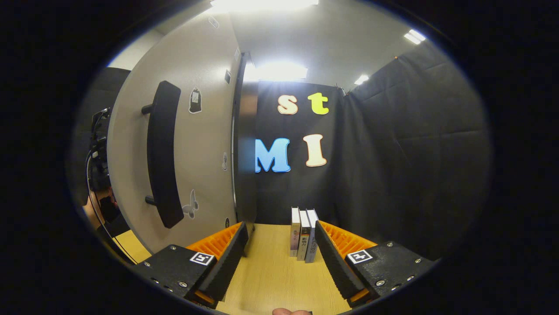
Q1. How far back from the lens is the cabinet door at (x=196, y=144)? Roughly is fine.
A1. 20 cm

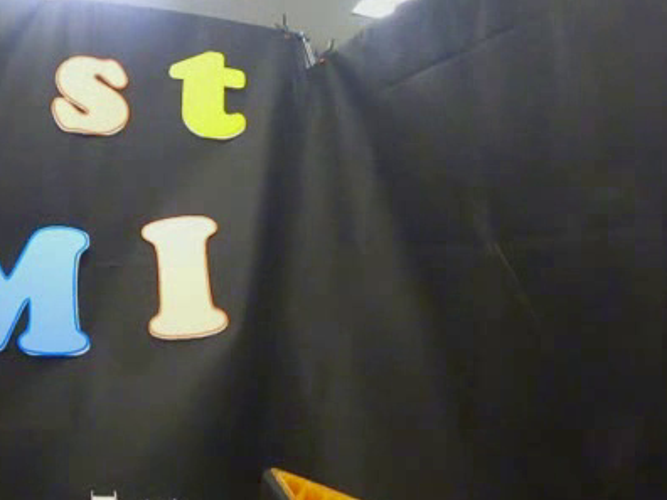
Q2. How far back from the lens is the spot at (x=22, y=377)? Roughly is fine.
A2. 80 cm

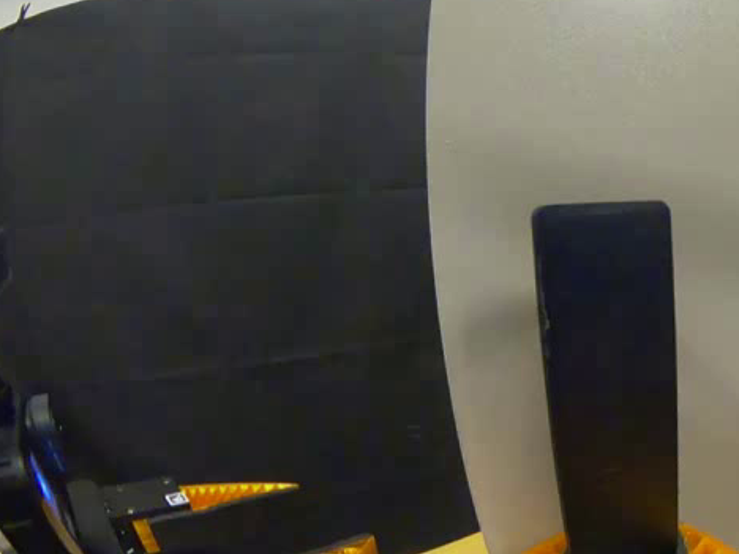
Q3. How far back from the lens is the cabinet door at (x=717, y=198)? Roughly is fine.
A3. 11 cm

